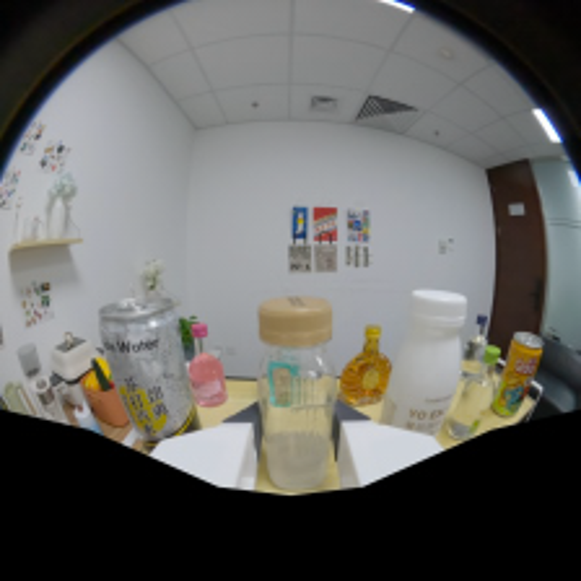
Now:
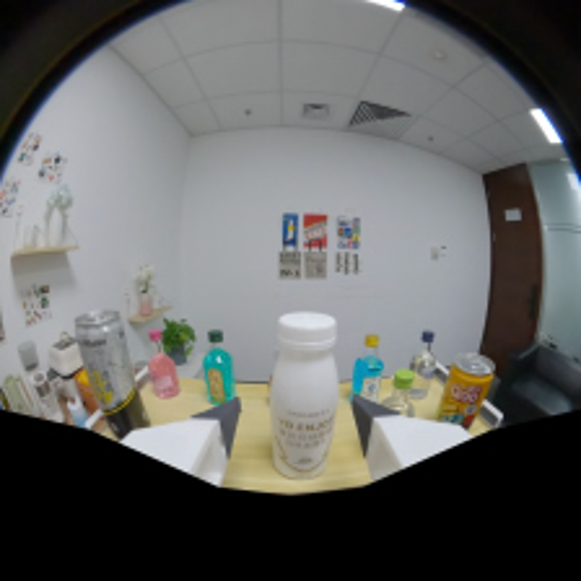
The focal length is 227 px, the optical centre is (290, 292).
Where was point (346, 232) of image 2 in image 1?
[356, 224]
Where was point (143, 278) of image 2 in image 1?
[151, 274]
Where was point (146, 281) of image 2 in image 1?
[154, 276]
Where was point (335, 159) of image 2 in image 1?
[344, 152]
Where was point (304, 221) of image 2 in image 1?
[314, 214]
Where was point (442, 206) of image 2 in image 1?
[448, 200]
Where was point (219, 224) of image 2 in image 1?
[226, 217]
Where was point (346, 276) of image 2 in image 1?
[356, 269]
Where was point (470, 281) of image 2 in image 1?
[476, 274]
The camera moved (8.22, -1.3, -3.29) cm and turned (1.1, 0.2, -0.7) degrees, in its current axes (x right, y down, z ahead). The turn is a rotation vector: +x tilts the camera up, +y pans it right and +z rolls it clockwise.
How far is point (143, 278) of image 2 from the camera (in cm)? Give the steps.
Same point in image 1: (151, 274)
Lens distortion: too large to triangulate
Estimated depth ≈ 117.5 cm
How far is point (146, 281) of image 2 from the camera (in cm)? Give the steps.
Same point in image 1: (154, 276)
Lens distortion: too large to triangulate
Estimated depth ≈ 119.7 cm
